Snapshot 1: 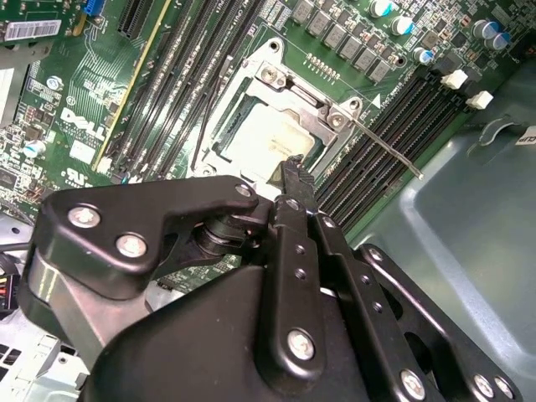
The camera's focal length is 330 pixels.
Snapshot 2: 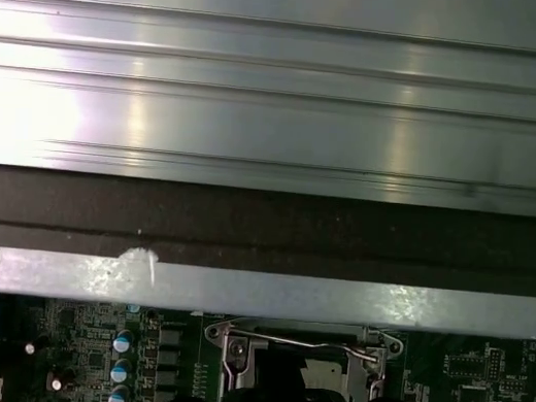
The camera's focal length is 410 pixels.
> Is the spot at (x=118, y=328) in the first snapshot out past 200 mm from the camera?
no
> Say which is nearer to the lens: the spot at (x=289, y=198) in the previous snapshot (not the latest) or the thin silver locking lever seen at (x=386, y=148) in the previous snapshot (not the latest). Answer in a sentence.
The closer one is the spot at (x=289, y=198) in the previous snapshot (not the latest).
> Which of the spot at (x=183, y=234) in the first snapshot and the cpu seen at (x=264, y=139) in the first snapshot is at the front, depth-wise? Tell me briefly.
The spot at (x=183, y=234) in the first snapshot is closer.
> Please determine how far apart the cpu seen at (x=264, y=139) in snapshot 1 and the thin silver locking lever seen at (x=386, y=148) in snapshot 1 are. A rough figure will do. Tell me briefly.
It comes to 75 mm.
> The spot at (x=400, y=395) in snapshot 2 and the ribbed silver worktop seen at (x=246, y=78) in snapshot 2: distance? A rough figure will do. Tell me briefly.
The distance is about 190 mm.
